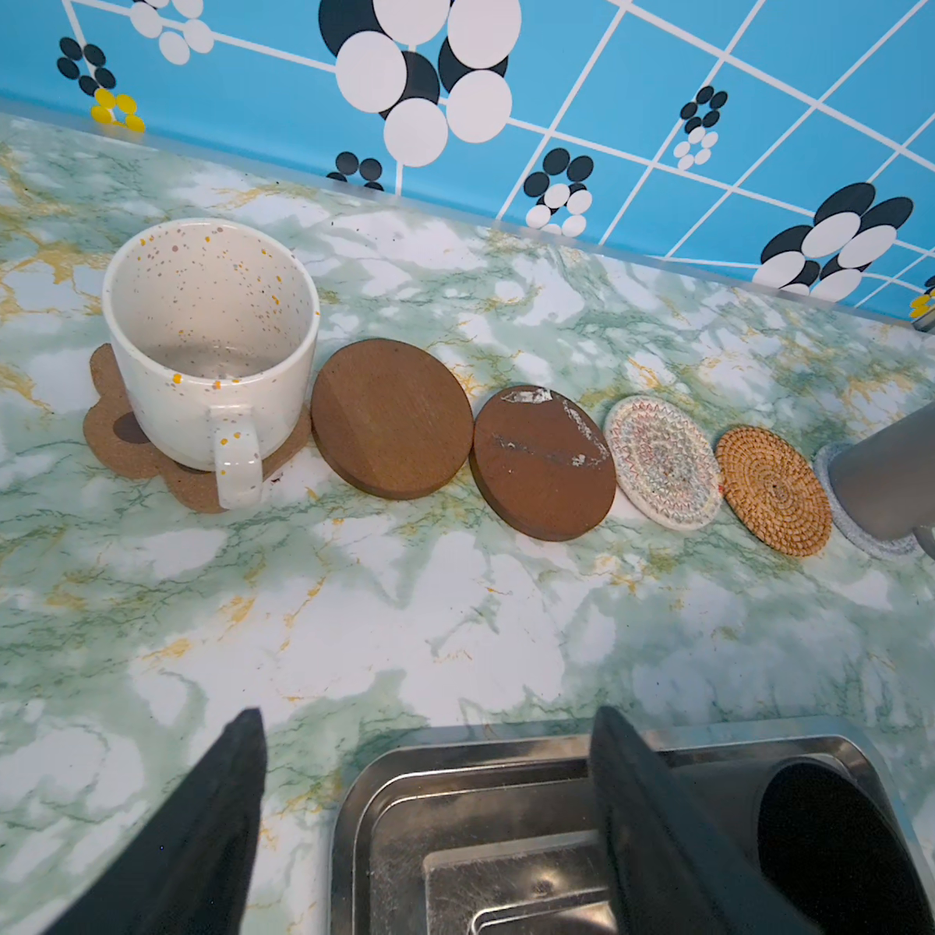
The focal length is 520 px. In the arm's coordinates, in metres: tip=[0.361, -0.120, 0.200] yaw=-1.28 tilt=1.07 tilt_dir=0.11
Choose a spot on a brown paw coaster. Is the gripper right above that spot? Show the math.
Brown paw coaster: pixel (115, 429)
Going straight down, the gripper lands at: (298, 775)
Gap right in the image ~ -0.119 m
Gap up in the image ~ 0.151 m
Image right, in the arm's axes = (cos(yaw), sin(yaw)) = (cos(-1.28), sin(-1.28)) = (0.287, -0.958)
Image up, in the arm's axes = (-sin(yaw), cos(yaw)) = (0.958, 0.287)
Move = gap right * image right + gap up * image up = -0.119 * (0.287, -0.958) + 0.151 * (0.958, 0.287) = (0.111, 0.157) m
Goal = tip + move = (0.361, -0.120) + (0.111, 0.157) = (0.472, 0.037) m
Distance to move = sqrt(0.111**2 + 0.157**2) = 0.192 m
Lined up (within 0.02 m)? 0.192 >= 0.02, so no
